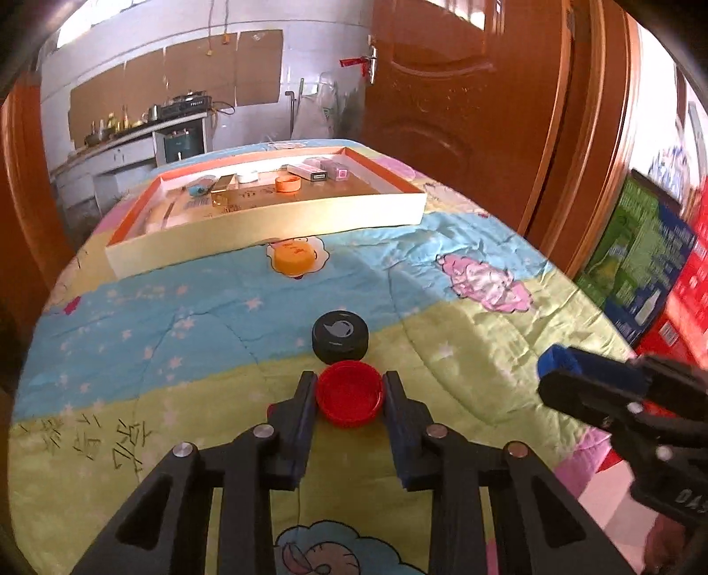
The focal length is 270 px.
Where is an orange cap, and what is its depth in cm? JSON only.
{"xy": [294, 259], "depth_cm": 18.4}
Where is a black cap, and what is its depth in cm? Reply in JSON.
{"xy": [340, 340], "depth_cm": 13.4}
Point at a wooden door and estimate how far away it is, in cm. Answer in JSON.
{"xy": [465, 110], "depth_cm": 51.9}
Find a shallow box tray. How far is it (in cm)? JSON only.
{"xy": [275, 225], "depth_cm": 20.7}
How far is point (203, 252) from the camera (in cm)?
19.6
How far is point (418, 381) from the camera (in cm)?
13.4
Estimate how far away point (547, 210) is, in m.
0.463
